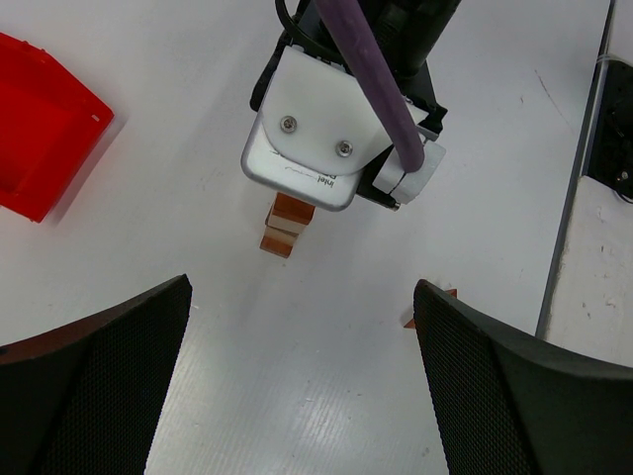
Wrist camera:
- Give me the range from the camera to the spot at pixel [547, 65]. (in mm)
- 522 mm
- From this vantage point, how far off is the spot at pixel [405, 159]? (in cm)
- 12.1 cm
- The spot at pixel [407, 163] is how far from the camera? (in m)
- 0.122 m
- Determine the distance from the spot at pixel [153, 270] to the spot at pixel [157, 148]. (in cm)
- 12.3 cm
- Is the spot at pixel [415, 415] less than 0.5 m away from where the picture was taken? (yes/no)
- yes
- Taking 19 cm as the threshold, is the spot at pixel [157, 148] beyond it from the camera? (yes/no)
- yes
